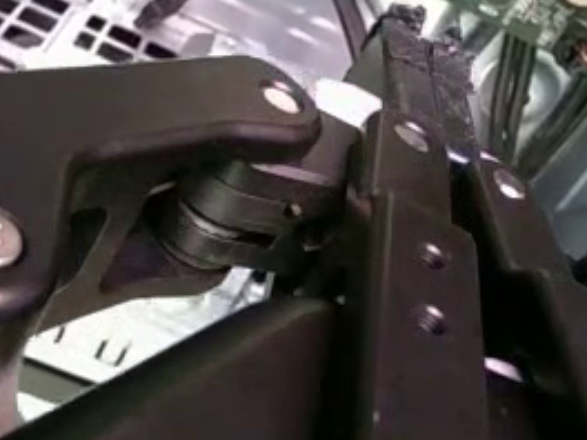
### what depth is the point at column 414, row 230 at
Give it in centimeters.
Approximately 10 cm.

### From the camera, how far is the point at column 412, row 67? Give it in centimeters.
Approximately 15 cm.

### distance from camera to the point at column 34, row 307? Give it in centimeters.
The depth is 7 cm.

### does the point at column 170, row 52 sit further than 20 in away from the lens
Nope.

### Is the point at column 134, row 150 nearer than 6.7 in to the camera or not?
Yep.

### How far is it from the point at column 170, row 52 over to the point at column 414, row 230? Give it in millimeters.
The distance is about 222 mm.

